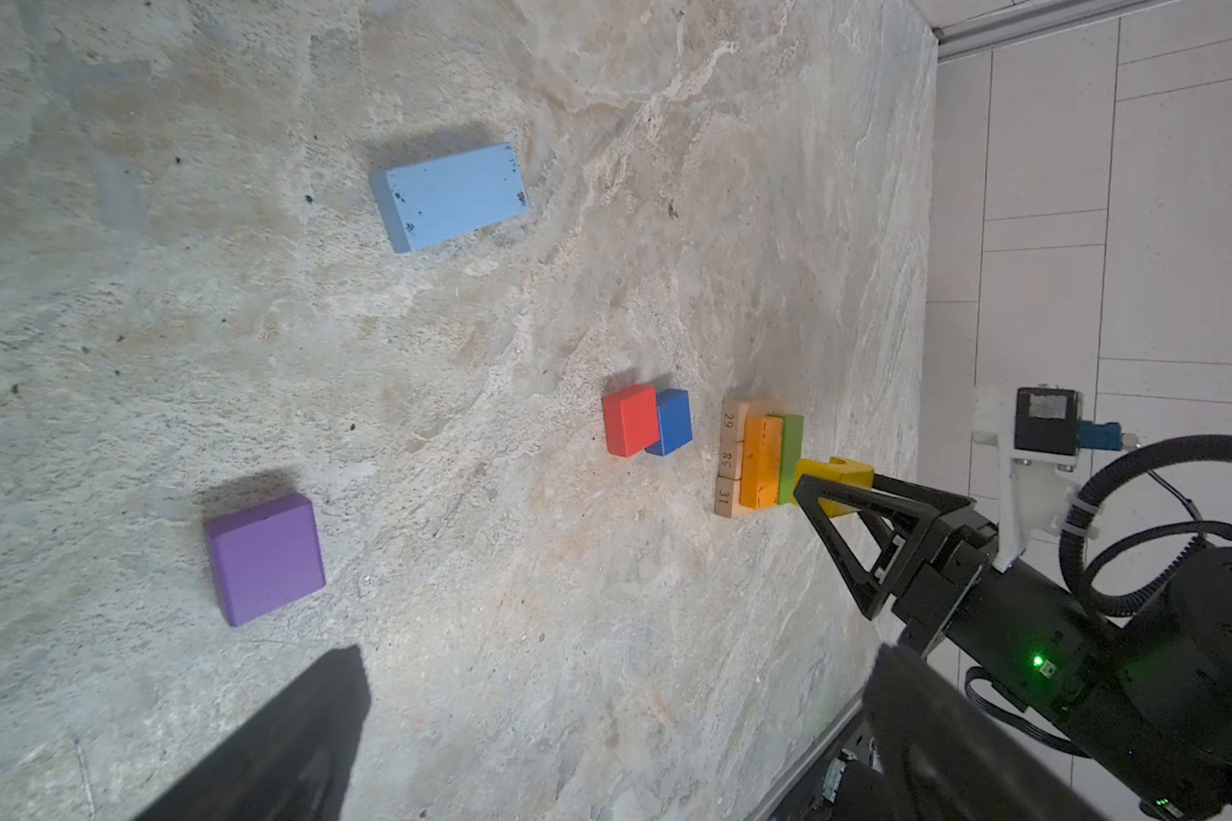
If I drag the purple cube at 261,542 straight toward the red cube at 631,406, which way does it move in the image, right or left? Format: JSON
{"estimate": "right"}
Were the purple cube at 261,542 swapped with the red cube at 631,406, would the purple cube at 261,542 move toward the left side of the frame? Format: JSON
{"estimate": "no"}
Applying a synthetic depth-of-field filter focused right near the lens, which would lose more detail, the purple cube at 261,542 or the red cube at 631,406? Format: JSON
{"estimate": "the red cube"}
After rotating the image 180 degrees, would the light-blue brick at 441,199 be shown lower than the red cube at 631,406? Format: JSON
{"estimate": "yes"}
